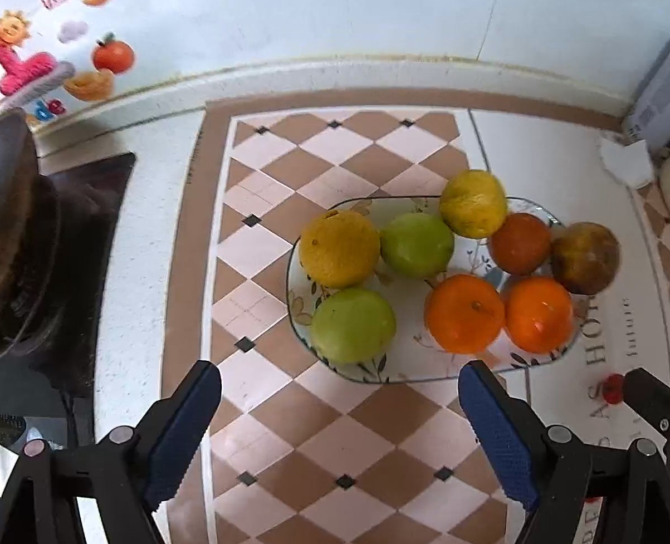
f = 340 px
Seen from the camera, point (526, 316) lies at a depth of 9.2 in.
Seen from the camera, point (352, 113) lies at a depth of 14.6 in.
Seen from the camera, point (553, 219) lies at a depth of 11.2 in.
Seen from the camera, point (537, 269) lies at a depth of 10.4 in.
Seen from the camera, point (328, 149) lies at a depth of 13.9 in.
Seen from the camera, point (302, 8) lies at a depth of 11.0 in.
